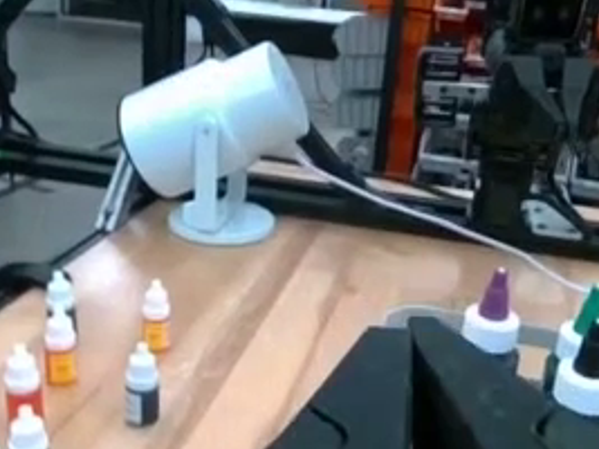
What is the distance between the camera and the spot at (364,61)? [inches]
Depth: 102.6 in.

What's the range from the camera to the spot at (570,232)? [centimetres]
The camera is 71.9 cm from the spot at (570,232).

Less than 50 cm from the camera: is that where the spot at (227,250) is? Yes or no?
no

